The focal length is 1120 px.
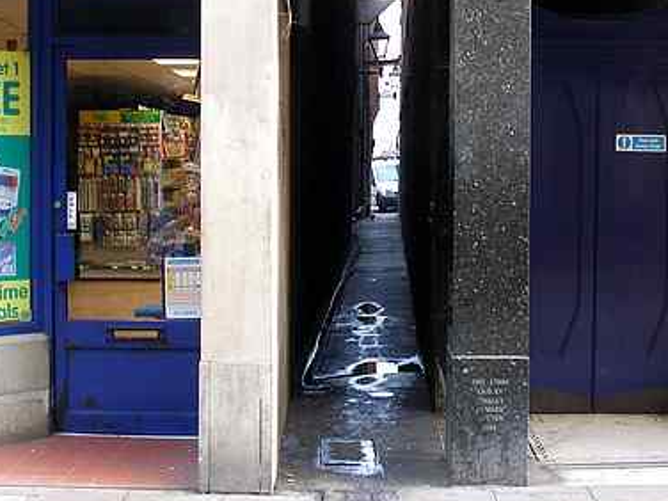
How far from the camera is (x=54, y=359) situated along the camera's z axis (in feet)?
25.4

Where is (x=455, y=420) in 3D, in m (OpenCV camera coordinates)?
(0.69, 0.97, 6.40)

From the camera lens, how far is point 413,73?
46.2 feet

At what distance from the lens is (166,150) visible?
25.7 feet

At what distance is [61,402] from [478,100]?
11.7 feet

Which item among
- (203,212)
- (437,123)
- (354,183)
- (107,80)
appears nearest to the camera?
(203,212)

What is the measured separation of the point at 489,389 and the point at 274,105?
2022 millimetres

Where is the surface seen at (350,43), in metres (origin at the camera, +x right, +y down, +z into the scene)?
(0.26, -3.22, 17.40)

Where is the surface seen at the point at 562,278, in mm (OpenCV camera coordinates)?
(1683, 203, 8251)

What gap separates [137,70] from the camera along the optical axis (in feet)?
25.3

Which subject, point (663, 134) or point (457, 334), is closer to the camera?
point (457, 334)

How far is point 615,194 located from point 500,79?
2.25 meters

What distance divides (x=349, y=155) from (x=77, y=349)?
11.9 metres

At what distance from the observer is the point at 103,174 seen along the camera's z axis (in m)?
7.79

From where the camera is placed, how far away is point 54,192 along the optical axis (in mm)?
7687

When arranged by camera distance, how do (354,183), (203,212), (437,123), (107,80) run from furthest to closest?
(354,183) → (437,123) → (107,80) → (203,212)

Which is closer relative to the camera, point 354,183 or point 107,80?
point 107,80

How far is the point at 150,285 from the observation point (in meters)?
7.81

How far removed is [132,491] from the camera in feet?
21.0

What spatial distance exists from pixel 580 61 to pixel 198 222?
118 inches

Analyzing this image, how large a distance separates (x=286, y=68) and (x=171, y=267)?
1.61 m

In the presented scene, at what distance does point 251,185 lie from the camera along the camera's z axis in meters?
6.25

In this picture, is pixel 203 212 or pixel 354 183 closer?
pixel 203 212
